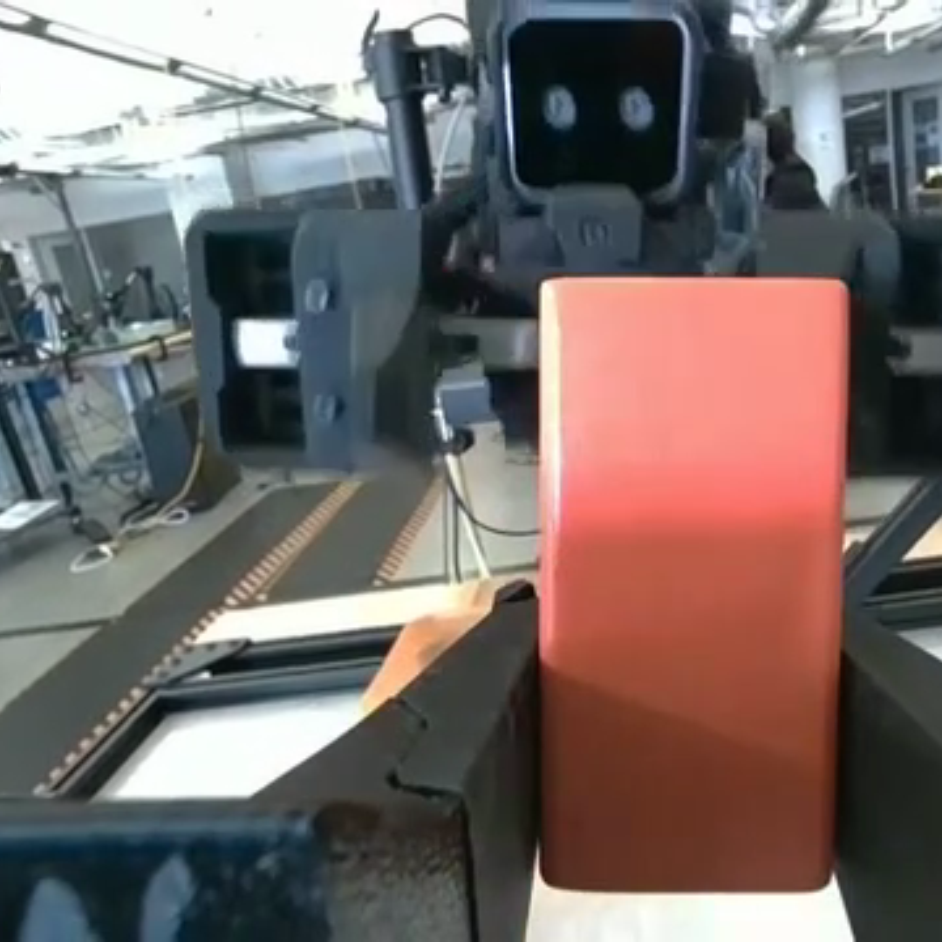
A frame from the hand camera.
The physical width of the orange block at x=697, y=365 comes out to 30 millimetres.
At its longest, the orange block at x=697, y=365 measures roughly 61 millimetres.
